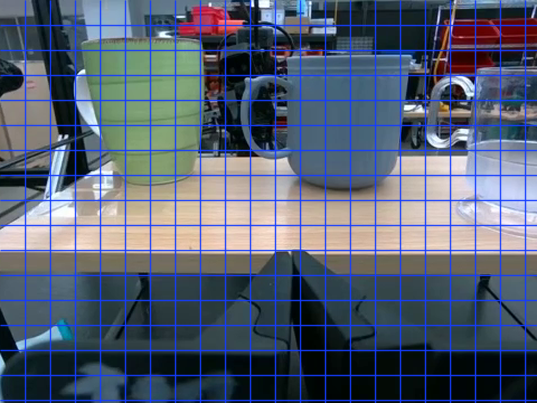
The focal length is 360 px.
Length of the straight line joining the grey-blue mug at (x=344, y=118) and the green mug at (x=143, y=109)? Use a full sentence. The straight-line distance between the grey-blue mug at (x=344, y=118) and the green mug at (x=143, y=109) is 14.1 cm.
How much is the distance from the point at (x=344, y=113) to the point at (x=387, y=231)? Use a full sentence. From the point at (x=344, y=113) to the point at (x=387, y=231) it is 8.3 cm.
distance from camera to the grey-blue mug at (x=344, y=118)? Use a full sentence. The distance from the camera to the grey-blue mug at (x=344, y=118) comes out to 24.2 cm.
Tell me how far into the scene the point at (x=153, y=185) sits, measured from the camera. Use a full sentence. The point at (x=153, y=185) lies at roughly 28.7 cm from the camera.
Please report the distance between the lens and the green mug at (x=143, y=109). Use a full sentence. The camera is separated from the green mug at (x=143, y=109) by 25.5 cm.
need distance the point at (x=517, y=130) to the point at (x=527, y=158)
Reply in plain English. Straight-line distance, the point at (x=517, y=130) to the point at (x=527, y=158): 1.5 cm.
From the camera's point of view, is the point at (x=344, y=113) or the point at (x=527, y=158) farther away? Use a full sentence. Of the point at (x=527, y=158) and the point at (x=344, y=113), the one farther from the camera is the point at (x=344, y=113).
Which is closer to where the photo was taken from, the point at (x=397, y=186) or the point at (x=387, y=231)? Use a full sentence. Weighing the point at (x=397, y=186) against the point at (x=387, y=231) for camera distance, the nearer is the point at (x=387, y=231).
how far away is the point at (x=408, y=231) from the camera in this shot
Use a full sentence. From where the picture was taken, the point at (x=408, y=231) is about 20.9 cm away.
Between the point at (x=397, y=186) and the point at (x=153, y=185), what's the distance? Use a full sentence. As the crow flies, the point at (x=397, y=186) to the point at (x=153, y=185) is 19.1 cm.
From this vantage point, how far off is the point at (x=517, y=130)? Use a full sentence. The camera sees the point at (x=517, y=130) at a depth of 19.2 cm.
